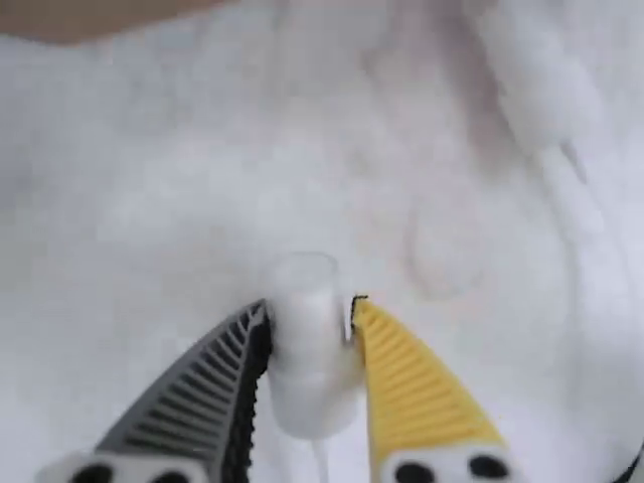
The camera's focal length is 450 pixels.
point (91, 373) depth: 15.1 cm
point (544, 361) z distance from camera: 16.7 cm
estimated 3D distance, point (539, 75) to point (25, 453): 21.1 cm
